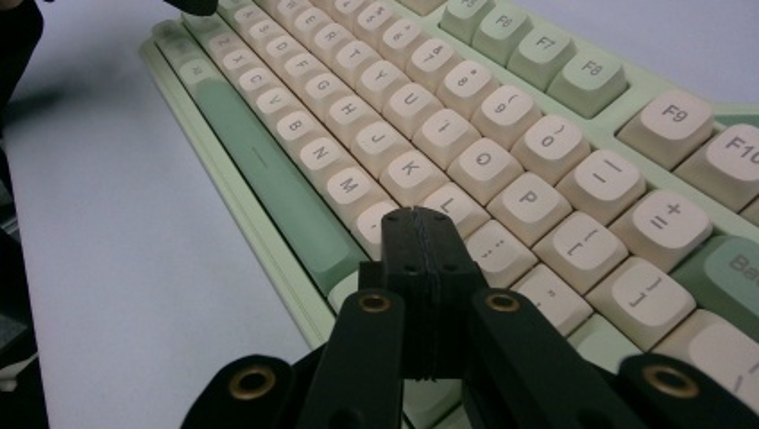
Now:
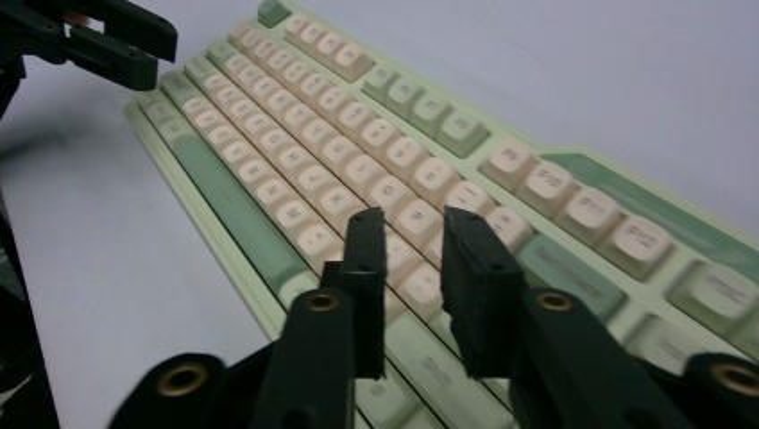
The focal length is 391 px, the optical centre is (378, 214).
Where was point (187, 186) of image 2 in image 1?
[210, 144]
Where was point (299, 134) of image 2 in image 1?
[356, 81]
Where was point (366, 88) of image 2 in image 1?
[445, 22]
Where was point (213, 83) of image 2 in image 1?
[246, 15]
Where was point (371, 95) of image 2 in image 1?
[451, 31]
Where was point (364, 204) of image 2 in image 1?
[447, 178]
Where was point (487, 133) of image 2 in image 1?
[626, 83]
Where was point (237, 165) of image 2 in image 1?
[274, 118]
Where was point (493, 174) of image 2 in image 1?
[640, 142]
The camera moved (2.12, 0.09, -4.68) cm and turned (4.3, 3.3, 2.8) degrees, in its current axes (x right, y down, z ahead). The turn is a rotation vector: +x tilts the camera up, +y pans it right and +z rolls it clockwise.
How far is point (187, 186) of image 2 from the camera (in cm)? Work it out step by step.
Match in image 1: (210, 144)
Lens distortion: small
With the camera's turn undone = (210, 144) rotated by (-4.3, -3.3, -2.8) degrees = (182, 181)
Parallax in x = 182 - 187 = -5 px, too small to triangulate
Depth ≈ 20.7 cm
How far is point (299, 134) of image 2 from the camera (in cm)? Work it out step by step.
Match in image 1: (356, 81)
Lens distortion: small
With the camera's turn undone = (356, 81) rotated by (-4.3, -3.3, -2.8) degrees = (328, 114)
Parallax in x = 328 - 299 = 29 px
Pixels from centre = 328 - 378 = -50 px
Depth = (focal length · move right - pixels from centre · move ahead) / parallax = (391 · 2.12 - (-50) · (-4.68)) / 29 = (828.92 - 234) / 29 = 594.92 / 29 = 20.5 cm
